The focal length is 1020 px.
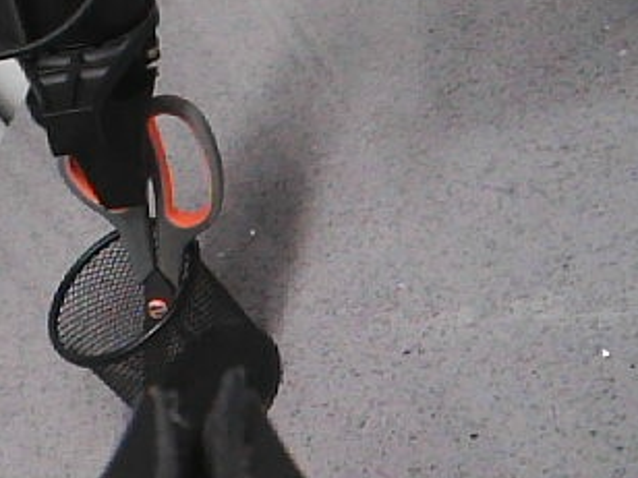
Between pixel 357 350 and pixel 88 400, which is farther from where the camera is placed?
pixel 88 400

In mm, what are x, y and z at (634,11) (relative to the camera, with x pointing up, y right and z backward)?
(131, 179, -606)

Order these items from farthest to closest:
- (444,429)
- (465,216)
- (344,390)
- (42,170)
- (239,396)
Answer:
(42,170)
(465,216)
(344,390)
(444,429)
(239,396)

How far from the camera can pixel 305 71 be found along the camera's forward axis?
72.3cm

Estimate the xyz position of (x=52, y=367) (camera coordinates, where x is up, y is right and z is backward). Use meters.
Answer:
(-0.083, -0.170, -0.645)

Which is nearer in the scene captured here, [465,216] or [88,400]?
[465,216]

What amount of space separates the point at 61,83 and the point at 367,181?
0.267m

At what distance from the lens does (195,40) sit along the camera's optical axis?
2.696ft

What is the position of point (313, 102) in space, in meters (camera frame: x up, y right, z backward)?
(0.093, -0.003, -0.694)

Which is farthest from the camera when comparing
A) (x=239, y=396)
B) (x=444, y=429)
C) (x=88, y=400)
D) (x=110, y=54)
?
(x=88, y=400)

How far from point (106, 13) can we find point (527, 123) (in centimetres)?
28.6

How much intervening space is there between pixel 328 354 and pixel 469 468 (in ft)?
0.349

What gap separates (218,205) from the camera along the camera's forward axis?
0.492 m

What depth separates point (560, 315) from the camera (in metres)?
0.498

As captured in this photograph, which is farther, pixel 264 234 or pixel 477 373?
pixel 264 234

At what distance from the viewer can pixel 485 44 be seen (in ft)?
2.129

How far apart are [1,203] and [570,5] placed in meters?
0.454

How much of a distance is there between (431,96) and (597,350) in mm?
222

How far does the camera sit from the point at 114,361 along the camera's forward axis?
480 mm

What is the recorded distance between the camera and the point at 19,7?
382 millimetres

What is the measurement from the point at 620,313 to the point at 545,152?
117 mm

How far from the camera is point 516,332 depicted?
502mm

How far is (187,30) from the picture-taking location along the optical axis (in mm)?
837
